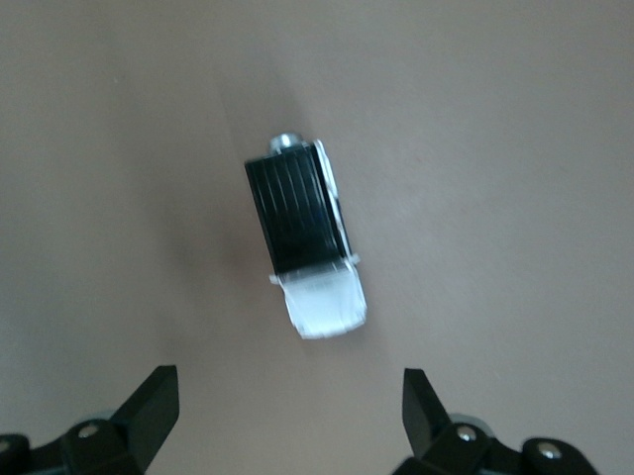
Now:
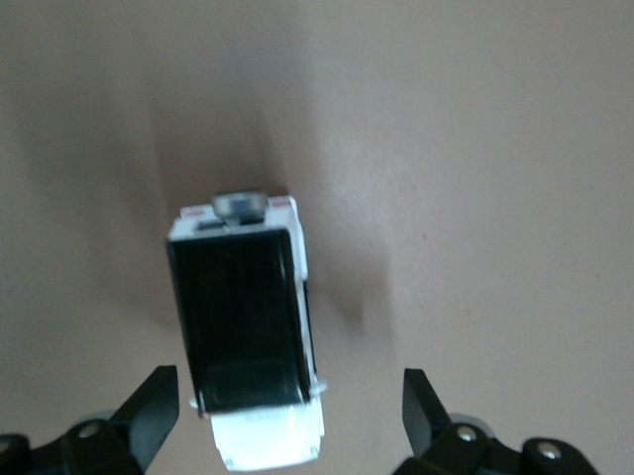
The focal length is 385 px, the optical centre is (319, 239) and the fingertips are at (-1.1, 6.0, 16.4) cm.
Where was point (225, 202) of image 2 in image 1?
[277, 141]
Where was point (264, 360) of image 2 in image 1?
[312, 232]
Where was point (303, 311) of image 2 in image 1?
[334, 204]
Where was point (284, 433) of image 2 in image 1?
[335, 300]
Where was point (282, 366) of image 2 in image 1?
[324, 235]
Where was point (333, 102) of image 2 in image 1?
[338, 75]
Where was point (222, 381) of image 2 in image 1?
[287, 248]
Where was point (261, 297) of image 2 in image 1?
[304, 191]
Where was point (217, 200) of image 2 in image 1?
[271, 140]
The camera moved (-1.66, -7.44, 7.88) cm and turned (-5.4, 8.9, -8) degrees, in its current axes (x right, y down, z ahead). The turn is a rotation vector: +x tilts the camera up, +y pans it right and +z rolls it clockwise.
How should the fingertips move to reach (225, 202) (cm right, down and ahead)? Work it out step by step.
Same point in image 1: (277, 141)
Lens distortion: small
With the camera's turn undone = (277, 141) rotated by (5.4, -8.9, 8) degrees = (231, 88)
Parallax in y = 88 - 202 = -114 px
Pixels from centre = 88 - 239 = -151 px
Depth = (focal length * move down - pixels from centre * move ahead) / parallax = (385 * (-7.44) - (-151) * 7.88) / (-114) = (-2864.4 - (-1189.88)) / (-114) = -1674.52 / (-114) = 14.7 cm
Right of the camera = (x - centre x) * depth / focal length = (225 - 319) * 14.7 / 385 = -3.6 cm
Down from the camera = (y - centre y) * depth / focal length = (202 - 239) * 14.7 / 385 = -1.4 cm
From the fingertips = (right, down, depth) - fingertips = (-3.6, -1.4, 14.7) - (-1.1, 6.0, 16.4) = (-2.5, -7.4, -1.7) cm
Would the fingertips close on that exact spot? no
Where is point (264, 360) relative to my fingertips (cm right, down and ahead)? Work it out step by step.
Same point in image 1: (312, 232)
Lens distortion: small
With the camera's turn undone = (312, 232) rotated by (5.4, -8.9, 8) degrees = (255, 190)
Parallax in y = 190 - 360 = -170 px
Pixels from centre = 190 - 239 = -49 px
Depth = (focal length * move down - pixels from centre * move ahead) / parallax = (385 * (-7.44) - (-49) * 7.88) / (-170) = (-2864.4 - (-386.12)) / (-170) = -2478.28 / (-170) = 14.6 cm
Right of the camera = (x - centre x) * depth / focal length = (264 - 319) * 14.6 / 385 = -2.1 cm
Down from the camera = (y - centre y) * depth / focal length = (360 - 239) * 14.6 / 385 = 4.6 cm
From the fingertips = (right, down, depth) - fingertips = (-2.1, 4.6, 14.6) - (-1.1, 6.0, 16.4) = (-1.0, -1.4, -1.8) cm
Would the fingertips close on that exact spot? maybe
